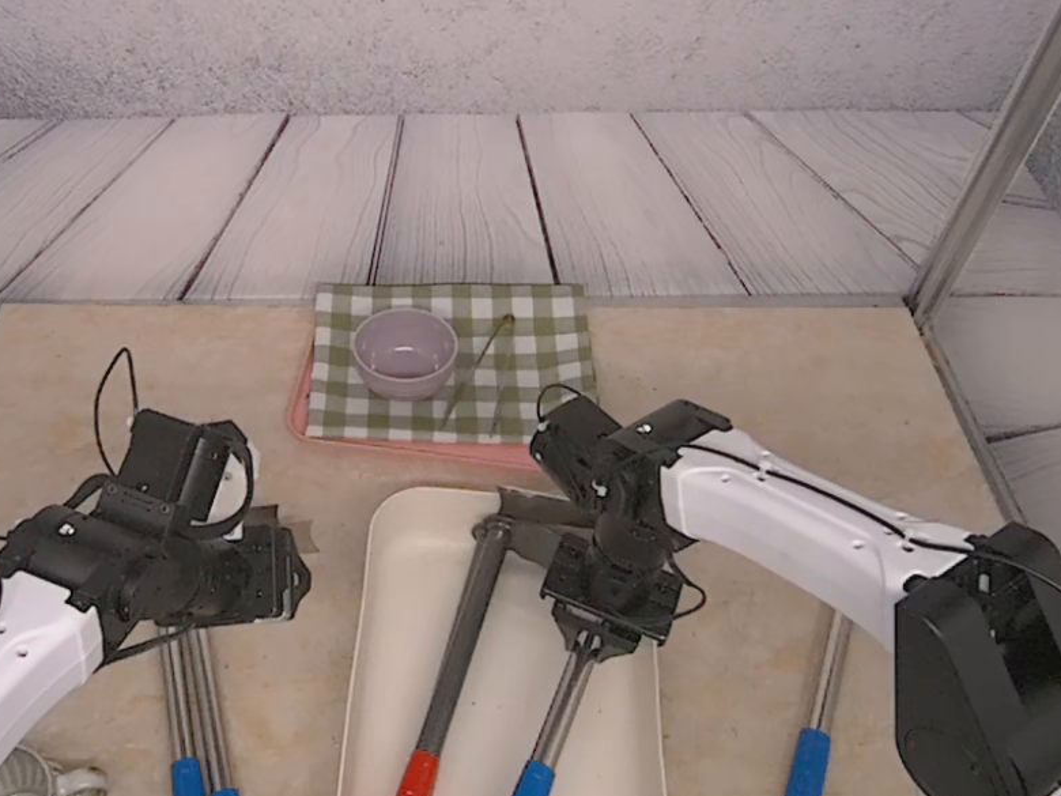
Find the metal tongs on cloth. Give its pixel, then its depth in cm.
(505, 327), 118.8 cm
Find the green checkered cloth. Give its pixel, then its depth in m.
(498, 329), 1.188 m
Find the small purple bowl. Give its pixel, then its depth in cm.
(391, 347), 114.0 cm
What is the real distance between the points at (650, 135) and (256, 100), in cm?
42.3
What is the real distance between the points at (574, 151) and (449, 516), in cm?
43.0
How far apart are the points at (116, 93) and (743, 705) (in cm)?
85.1
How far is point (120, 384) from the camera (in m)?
1.162
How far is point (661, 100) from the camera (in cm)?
107.1
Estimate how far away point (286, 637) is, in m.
0.961
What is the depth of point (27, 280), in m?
1.253
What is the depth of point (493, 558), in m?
0.957
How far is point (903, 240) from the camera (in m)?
1.211
